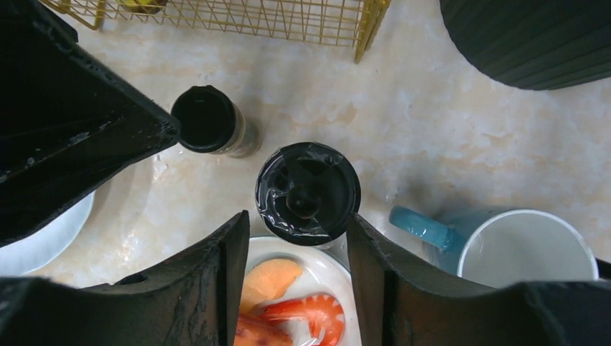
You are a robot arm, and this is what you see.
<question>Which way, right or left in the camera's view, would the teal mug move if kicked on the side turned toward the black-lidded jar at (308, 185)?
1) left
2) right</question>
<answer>2) right</answer>
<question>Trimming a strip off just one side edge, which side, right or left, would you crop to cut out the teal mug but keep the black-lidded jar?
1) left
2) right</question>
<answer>2) right</answer>
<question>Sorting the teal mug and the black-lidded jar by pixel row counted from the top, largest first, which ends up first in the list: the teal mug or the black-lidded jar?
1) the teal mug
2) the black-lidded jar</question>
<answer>1) the teal mug</answer>
